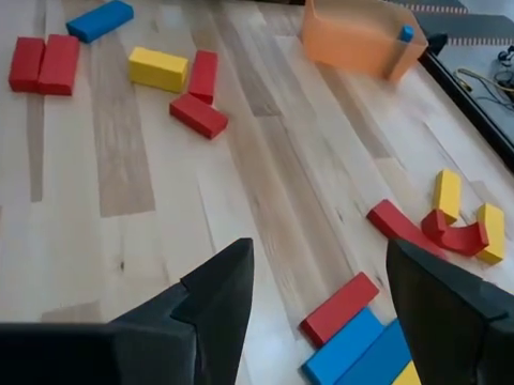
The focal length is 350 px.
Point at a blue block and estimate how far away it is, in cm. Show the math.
Location: (342, 351)
Edges: (333, 338), (355, 360)
Apparent size = √((355 - 333)² + (360 - 338)²) = 31 px
Real size ≈ 2.3 cm
Distance = focal length · real size / apparent size = 350 · 2.3 / 31 = 26.0 cm
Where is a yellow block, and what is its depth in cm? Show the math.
Location: (156, 67)
Edges: (129, 62), (186, 77)
Apparent size = √((186 - 129)² + (77 - 62)²) = 59 px
Real size ≈ 6.5 cm
Distance = focal length · real size / apparent size = 350 · 6.5 / 59 = 38.6 cm
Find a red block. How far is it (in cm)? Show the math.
Location: (326, 321)
Edges: (329, 298), (348, 320)
Apparent size = √((348 - 329)² + (320 - 298)²) = 29 px
Real size ≈ 2.3 cm
Distance = focal length · real size / apparent size = 350 · 2.3 / 29 = 27.8 cm
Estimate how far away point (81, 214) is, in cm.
29.7
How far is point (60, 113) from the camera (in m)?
0.354
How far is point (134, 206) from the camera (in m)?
0.315
